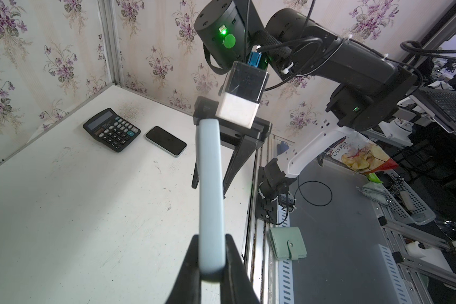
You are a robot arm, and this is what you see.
the depth at the black calculator? Reply in plain English. -> The estimated depth of the black calculator from the camera is 63.1 cm.
Measured side to side, is the black calculator larger than 10 cm? Reply YES or NO. -> YES
dist the black calculator at (107, 126) to the phone at (158, 136)? Reply in plain English. -> Measured in 3D, the distance from the black calculator at (107, 126) to the phone at (158, 136) is 17.6 cm.
please estimate depth for the phone at (158, 136)
Reply in plain English. -> The phone at (158, 136) lies at roughly 67.9 cm from the camera.
